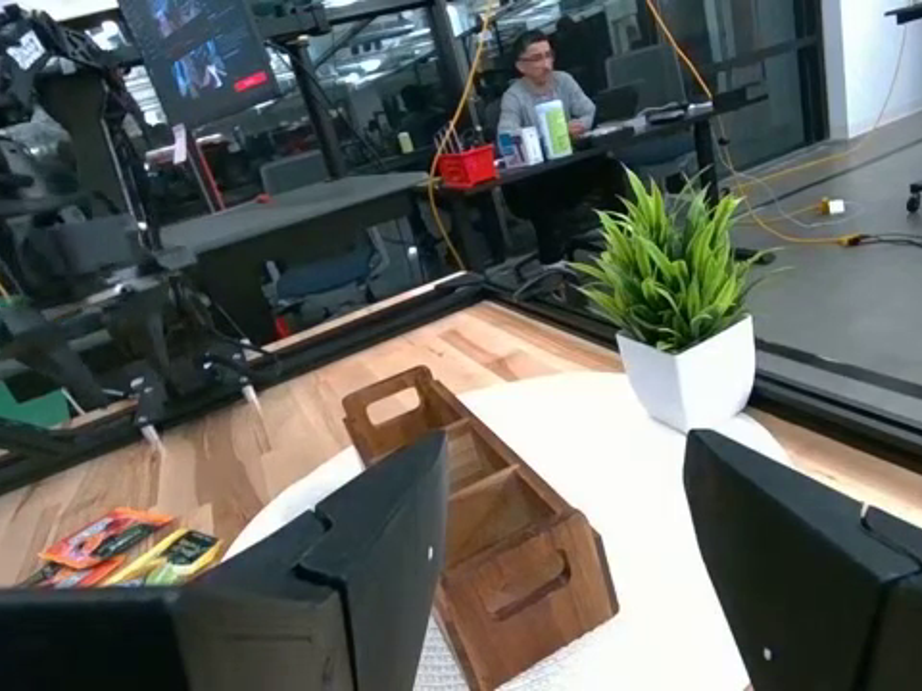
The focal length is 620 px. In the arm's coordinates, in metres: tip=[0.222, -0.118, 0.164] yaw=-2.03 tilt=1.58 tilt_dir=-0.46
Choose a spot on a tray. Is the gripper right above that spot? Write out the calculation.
Tray: at (467, 509)
Where the gripper would land: below the image
Error right in the image ≈ -0.072 m
Error up in the image ≈ 0.185 m
Image right, in the arm's axes = (cos(yaw), sin(yaw)) = (cos(-2.03), sin(-2.03)) = (-0.443, -0.896)
Image up, in the arm's axes = (-sin(yaw), cos(yaw)) = (0.896, -0.443)
Move = error right × image right + error up × image up = -0.072 × (-0.443, -0.896) + 0.185 × (0.896, -0.443) = (0.198, -0.017) m
Goal = tip + move = (0.222, -0.118) + (0.198, -0.017) = (0.420, -0.135) m
Length of the move = √(0.198² + (-0.017)²) = 0.199 m
Lined up (within 0.02 m)? 0.199 ≥ 0.02, so no
